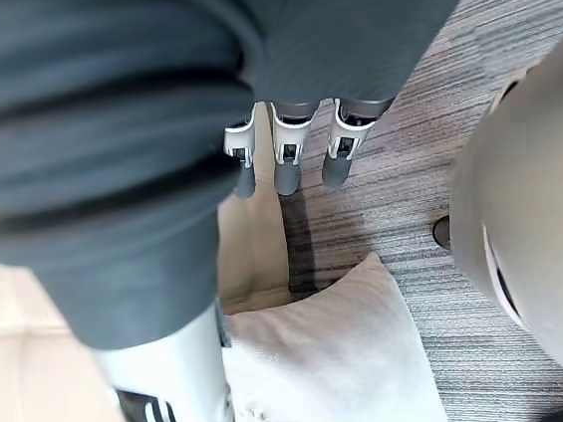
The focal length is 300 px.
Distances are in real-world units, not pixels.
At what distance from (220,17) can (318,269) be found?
22.62 inches

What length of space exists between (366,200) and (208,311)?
52.7 centimetres

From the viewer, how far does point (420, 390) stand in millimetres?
425

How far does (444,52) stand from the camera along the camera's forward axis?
52.5 cm

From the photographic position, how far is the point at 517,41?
0.484 meters

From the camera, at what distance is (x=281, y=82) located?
0.264 feet

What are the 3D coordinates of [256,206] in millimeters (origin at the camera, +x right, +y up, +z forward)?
(-42, 7, 503)

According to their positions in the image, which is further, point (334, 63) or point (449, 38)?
point (449, 38)

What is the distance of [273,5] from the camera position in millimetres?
57

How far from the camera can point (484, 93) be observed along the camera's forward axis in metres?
0.498

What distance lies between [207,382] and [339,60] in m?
0.088

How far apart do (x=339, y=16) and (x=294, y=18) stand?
1.0 cm

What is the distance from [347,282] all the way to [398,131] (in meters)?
0.280

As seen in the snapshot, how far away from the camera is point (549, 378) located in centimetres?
45.2

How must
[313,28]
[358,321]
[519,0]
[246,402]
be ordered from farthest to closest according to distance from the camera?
[519,0] > [358,321] > [246,402] > [313,28]

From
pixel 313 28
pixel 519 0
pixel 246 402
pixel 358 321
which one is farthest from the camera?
pixel 519 0

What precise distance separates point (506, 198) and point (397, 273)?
0.385 meters

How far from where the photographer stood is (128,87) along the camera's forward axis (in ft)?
0.148

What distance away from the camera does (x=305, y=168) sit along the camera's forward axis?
2.034ft

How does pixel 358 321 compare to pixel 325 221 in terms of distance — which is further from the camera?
pixel 325 221

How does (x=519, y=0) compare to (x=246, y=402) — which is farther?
(x=519, y=0)

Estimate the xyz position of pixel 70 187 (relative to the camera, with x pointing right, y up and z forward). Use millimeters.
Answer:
(-35, 4, 48)

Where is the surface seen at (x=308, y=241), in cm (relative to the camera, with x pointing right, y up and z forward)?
(5.3, -6.1, 61.3)
